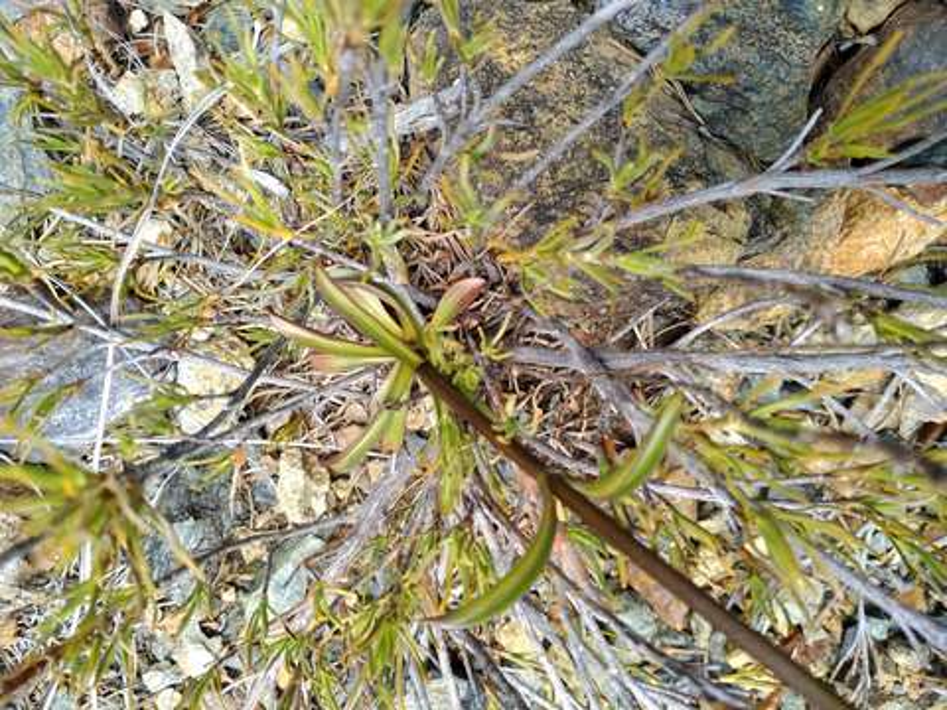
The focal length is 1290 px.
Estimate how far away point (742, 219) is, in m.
0.362
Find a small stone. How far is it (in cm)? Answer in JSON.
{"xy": [210, 381], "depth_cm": 38.9}
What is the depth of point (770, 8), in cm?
36.6
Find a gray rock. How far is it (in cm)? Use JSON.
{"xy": [285, 576], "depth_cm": 39.5}
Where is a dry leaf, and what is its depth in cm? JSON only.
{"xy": [184, 60], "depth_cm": 38.5}
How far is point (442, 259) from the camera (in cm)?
36.7
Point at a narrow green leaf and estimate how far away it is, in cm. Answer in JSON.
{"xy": [511, 576], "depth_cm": 26.8}
